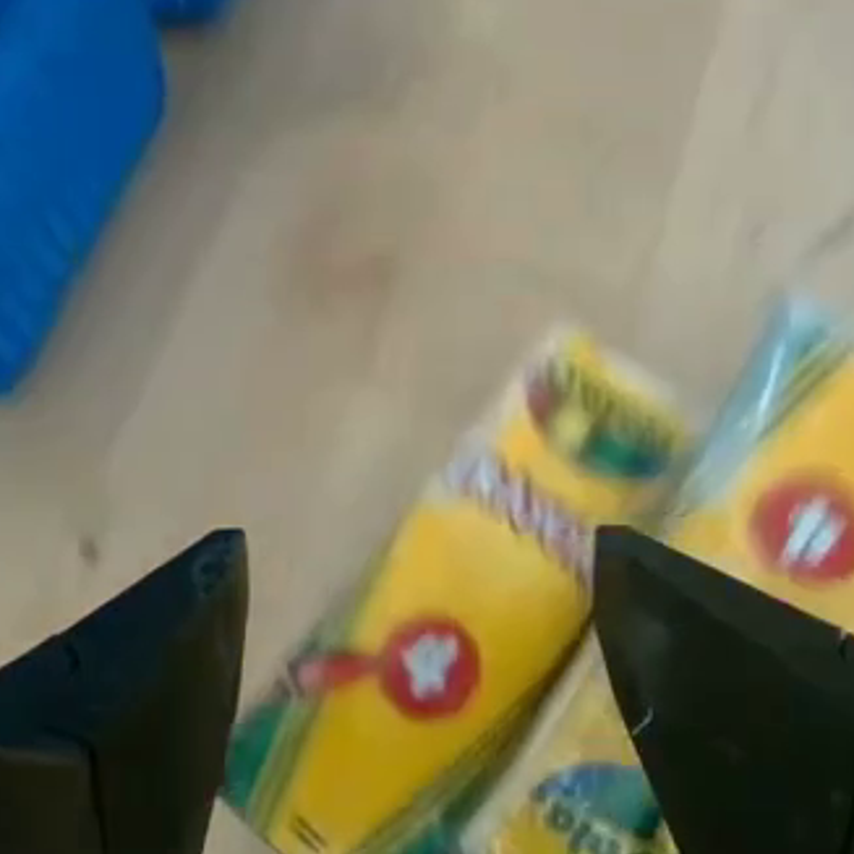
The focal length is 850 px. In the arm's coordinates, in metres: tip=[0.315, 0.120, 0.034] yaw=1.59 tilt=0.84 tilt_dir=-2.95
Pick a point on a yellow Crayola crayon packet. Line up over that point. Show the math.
Yellow Crayola crayon packet: at (408, 690)
Spot straight below the gripper: (432, 600)
Offset right in the picture ~ -0.004 m
Offset up in the picture ~ -0.013 m
Picture right, in the arm's axes = (cos(yaw), sin(yaw)) = (cos(1.59), sin(1.59)) = (-0.019, 1.000)
Picture up, in the arm's axes = (-sin(yaw), cos(yaw)) = (-1.000, -0.019)
Move = offset right * picture right + offset up * picture up = -0.004 * (-0.019, 1.000) + (-0.013) * (-1.000, -0.019) = (0.013, -0.004) m
Goal = tip + move = (0.315, 0.120) + (0.013, -0.004) = (0.328, 0.116) m
Length of the move = sqrt(0.013**2 + (-0.004)**2) = 0.014 m
Already lined up (within 0.02 m)? 0.014 < 0.02, so yes
